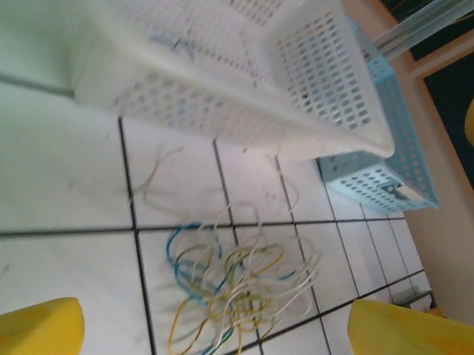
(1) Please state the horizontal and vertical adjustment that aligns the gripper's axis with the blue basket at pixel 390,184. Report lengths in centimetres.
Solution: You'd move 23.6 centimetres right and 10.3 centimetres down.
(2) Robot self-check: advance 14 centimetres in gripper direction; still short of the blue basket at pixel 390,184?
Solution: Yes
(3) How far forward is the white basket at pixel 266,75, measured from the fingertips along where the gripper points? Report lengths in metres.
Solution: About 0.388 metres along the axis.
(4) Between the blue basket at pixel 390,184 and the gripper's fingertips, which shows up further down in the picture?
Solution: In the picture, the gripper's fingertips appear further down.
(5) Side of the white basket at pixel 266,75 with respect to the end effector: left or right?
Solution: I'm going with right.
